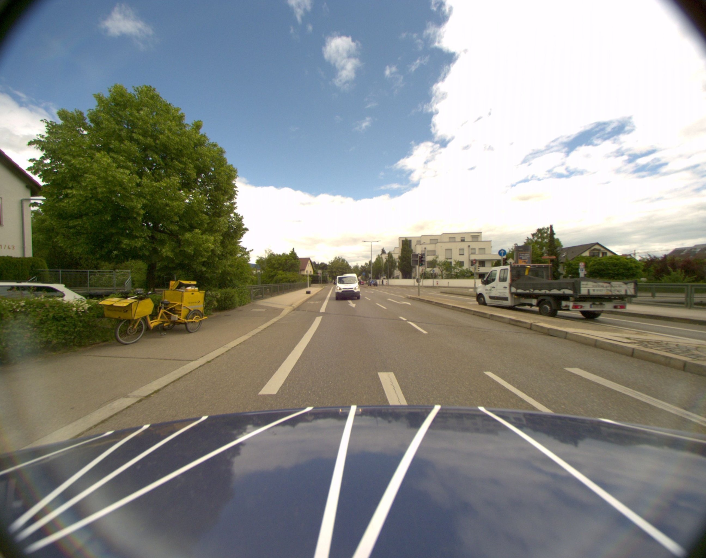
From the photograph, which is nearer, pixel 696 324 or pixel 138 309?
pixel 138 309

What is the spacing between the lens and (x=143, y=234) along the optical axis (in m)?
7.35

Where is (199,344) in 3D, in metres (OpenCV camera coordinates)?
(-4.14, 1.68, 6.62)

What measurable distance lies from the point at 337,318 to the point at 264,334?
3.61 metres

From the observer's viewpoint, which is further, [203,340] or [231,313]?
[231,313]

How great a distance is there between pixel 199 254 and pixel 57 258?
1835cm

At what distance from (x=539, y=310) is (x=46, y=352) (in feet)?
49.8

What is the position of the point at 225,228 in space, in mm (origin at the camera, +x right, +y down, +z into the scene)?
(-4918, -2022, 9448)

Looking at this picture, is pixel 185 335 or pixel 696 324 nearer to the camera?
pixel 185 335

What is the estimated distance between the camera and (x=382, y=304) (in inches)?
651

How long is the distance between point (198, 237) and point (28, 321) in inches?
156

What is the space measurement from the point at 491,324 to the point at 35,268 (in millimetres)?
20747

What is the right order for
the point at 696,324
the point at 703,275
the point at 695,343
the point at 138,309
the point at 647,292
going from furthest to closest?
the point at 703,275 → the point at 696,324 → the point at 647,292 → the point at 695,343 → the point at 138,309

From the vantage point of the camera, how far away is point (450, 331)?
7889mm

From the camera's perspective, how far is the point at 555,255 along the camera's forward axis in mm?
60279

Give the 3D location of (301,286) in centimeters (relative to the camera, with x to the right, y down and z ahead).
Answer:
(-818, 77, 3838)

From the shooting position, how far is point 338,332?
321 inches

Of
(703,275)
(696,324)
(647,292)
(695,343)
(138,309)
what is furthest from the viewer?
(703,275)

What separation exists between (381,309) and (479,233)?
52386 mm

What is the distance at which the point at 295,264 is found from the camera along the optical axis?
202 feet

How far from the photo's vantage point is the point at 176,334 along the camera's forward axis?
7.50 m

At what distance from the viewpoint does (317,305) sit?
1710 centimetres

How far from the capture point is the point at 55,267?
59.4 ft
